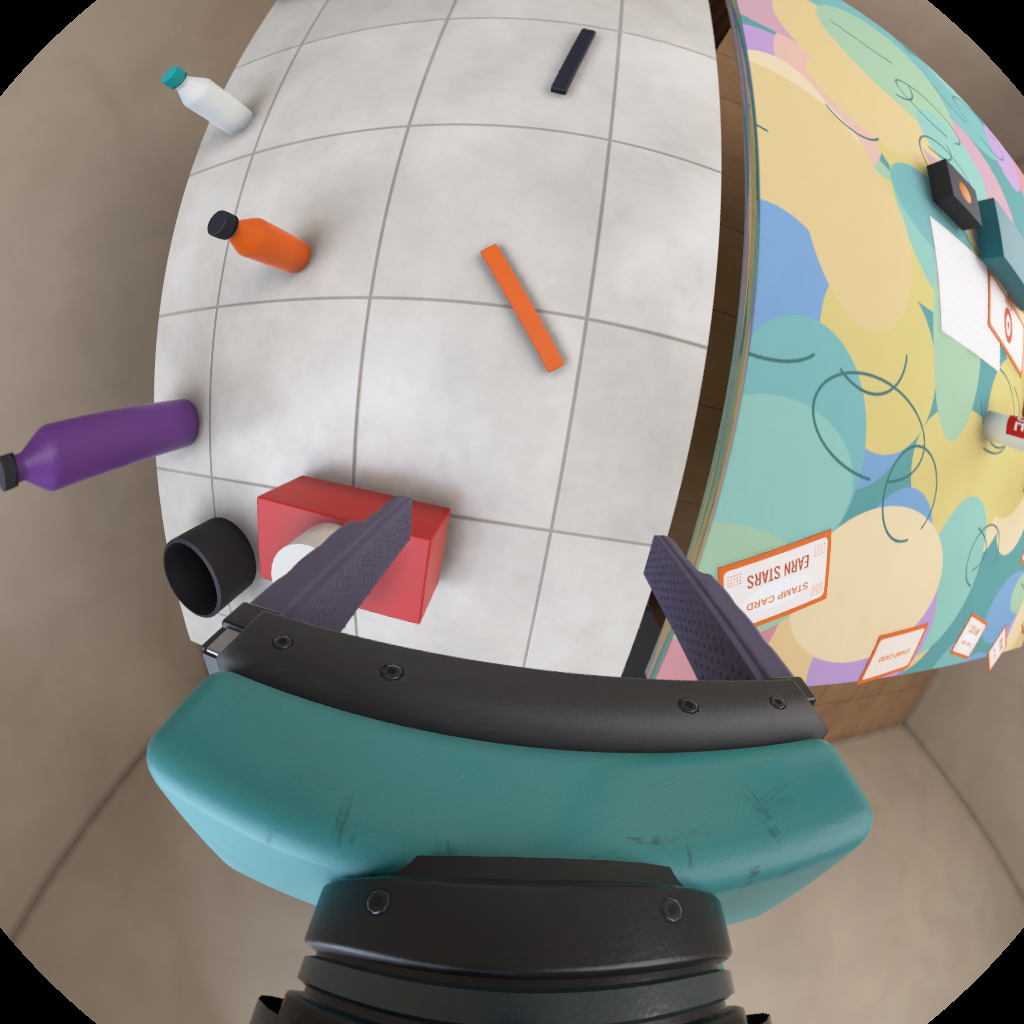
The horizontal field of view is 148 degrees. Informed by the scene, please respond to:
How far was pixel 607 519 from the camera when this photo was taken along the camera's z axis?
41.1cm

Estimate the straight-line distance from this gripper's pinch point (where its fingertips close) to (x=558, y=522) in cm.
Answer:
21.0

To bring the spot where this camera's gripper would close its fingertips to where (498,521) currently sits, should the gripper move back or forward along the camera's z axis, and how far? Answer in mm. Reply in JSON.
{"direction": "forward", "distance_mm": 209}

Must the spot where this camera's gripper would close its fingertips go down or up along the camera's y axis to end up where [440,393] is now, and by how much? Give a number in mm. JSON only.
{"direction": "up", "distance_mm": 131}

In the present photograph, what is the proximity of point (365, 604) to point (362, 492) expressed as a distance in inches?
4.70

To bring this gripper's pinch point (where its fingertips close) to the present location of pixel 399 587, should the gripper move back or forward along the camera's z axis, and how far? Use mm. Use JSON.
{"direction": "forward", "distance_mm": 138}

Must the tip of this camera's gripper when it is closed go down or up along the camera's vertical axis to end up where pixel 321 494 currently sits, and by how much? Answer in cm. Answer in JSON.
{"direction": "up", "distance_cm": 3.1}

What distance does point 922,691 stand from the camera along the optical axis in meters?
1.458

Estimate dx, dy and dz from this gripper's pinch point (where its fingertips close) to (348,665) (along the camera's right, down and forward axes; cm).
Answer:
(-4.1, 1.6, -14.1)

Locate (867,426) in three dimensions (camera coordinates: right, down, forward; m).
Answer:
(0.455, -0.109, 0.356)

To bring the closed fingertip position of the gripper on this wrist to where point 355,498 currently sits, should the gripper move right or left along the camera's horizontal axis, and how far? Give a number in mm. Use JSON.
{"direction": "left", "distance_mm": 168}

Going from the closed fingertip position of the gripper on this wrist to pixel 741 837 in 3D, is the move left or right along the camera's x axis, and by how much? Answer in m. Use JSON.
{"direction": "right", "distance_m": 0.023}

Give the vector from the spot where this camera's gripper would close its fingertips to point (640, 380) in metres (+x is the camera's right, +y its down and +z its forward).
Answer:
(0.117, -0.143, 0.157)

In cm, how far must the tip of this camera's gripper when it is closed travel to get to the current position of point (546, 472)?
20.0

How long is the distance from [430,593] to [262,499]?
191 mm

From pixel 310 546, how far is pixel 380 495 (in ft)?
0.427

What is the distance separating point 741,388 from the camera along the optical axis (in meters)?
0.363

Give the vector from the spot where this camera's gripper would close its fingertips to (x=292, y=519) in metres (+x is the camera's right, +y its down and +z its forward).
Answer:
(-0.214, -0.006, 0.123)

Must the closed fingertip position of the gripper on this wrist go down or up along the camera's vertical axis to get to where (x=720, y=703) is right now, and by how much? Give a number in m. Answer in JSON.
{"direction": "down", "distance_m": 0.027}

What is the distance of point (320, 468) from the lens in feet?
1.337
